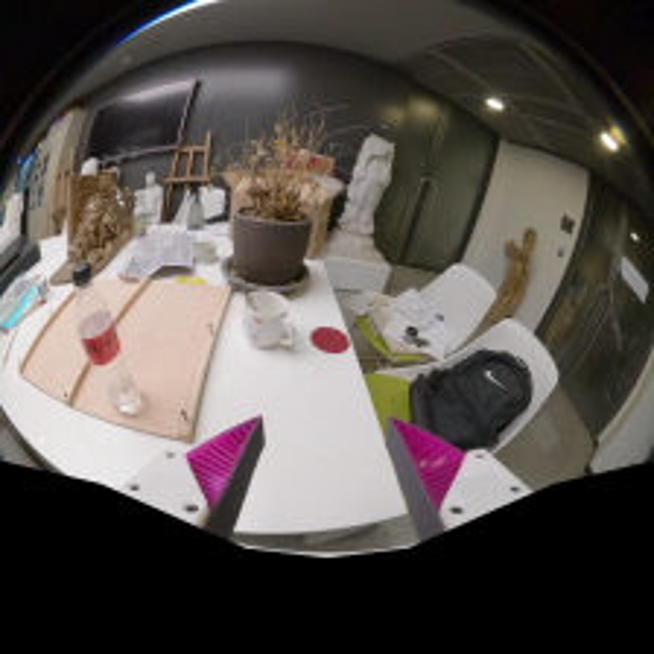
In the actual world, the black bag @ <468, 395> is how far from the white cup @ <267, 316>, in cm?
66.1

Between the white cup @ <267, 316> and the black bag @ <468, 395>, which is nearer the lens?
white cup

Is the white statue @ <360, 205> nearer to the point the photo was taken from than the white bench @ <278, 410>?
No.

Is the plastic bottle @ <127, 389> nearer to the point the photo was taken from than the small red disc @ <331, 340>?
Yes.

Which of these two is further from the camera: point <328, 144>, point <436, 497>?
point <328, 144>

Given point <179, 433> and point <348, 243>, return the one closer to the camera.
point <179, 433>

